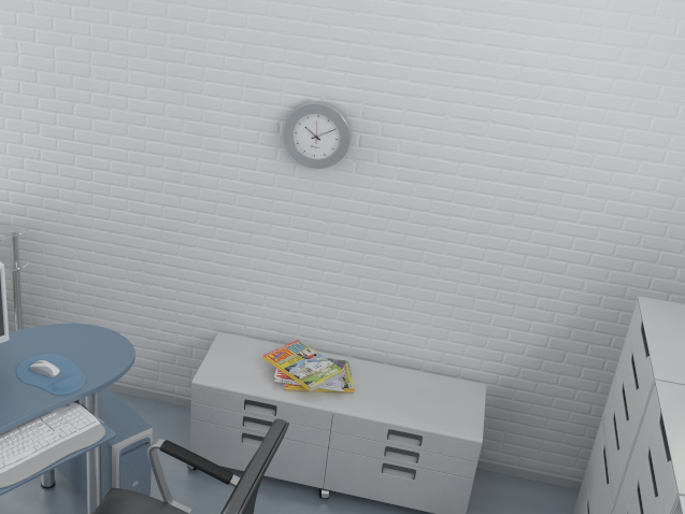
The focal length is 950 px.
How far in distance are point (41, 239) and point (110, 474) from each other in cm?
124

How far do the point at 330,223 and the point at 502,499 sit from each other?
4.81 feet

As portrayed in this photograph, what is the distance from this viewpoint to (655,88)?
3.63 metres

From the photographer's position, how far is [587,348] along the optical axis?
13.7ft

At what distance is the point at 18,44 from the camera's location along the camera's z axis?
13.0 ft

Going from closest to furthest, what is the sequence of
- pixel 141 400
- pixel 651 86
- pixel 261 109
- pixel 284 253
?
pixel 651 86 < pixel 261 109 < pixel 284 253 < pixel 141 400

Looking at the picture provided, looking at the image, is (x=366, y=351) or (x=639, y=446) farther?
(x=366, y=351)

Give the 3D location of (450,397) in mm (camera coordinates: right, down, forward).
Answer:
(459, 603, 4150)

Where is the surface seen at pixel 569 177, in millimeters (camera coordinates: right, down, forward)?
(888, -311, 3842)

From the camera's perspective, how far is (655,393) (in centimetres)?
319

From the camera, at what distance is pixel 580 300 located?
4.07 metres

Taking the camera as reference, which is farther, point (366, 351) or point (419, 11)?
point (366, 351)

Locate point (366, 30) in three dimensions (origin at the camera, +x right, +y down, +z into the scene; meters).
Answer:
(0.09, -0.87, 3.71)

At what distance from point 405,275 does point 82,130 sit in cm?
155

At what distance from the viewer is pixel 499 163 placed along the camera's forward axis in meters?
3.86

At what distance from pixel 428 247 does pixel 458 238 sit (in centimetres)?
13

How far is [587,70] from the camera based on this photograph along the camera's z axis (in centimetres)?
364

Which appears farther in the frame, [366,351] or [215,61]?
[366,351]

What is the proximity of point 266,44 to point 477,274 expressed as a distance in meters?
1.31

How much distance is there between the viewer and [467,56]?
12.1 feet

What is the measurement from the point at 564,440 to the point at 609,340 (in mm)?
557

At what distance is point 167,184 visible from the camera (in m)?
4.15

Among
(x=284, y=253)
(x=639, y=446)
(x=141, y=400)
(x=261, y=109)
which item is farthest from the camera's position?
(x=141, y=400)
